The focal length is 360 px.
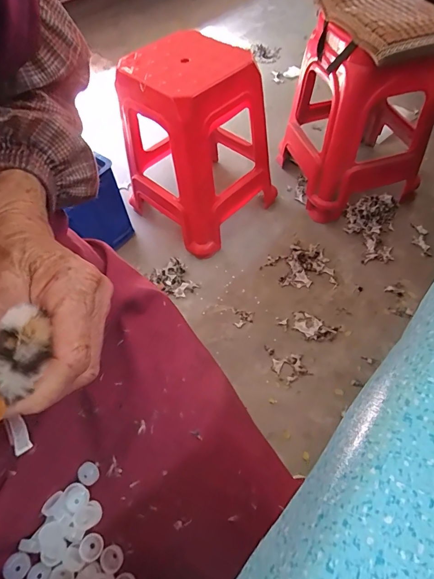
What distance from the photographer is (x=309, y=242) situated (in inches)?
44.67

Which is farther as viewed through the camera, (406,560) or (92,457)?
(92,457)

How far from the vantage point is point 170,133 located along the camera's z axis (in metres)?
0.886

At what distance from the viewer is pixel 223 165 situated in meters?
1.391

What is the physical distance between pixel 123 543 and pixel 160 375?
121 millimetres

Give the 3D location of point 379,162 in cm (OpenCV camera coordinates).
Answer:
(49.2, -38.6, 104.6)

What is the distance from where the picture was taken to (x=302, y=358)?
949 millimetres

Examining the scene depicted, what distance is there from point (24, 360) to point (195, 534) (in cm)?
18.6

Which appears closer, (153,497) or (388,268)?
(153,497)

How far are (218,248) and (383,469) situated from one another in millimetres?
1034

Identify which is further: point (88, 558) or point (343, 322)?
point (343, 322)

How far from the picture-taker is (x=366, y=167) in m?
1.057

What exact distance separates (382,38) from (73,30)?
0.809 meters

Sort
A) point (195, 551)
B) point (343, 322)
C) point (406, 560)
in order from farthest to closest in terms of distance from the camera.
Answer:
1. point (343, 322)
2. point (195, 551)
3. point (406, 560)

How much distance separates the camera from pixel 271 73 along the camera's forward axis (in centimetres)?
176.3

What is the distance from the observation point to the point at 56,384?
0.178 meters

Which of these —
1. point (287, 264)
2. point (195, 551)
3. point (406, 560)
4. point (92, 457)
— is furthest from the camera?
point (287, 264)

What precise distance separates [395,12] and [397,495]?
1.155 m

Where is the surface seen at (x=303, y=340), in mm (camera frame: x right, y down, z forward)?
(236, 137, 976)

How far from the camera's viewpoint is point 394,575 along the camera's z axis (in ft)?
0.398

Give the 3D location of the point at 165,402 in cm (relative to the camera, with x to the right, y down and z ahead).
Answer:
(-4.0, 8.8, 28.7)

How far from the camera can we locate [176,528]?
0.871 feet

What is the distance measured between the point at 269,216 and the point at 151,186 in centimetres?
41.1
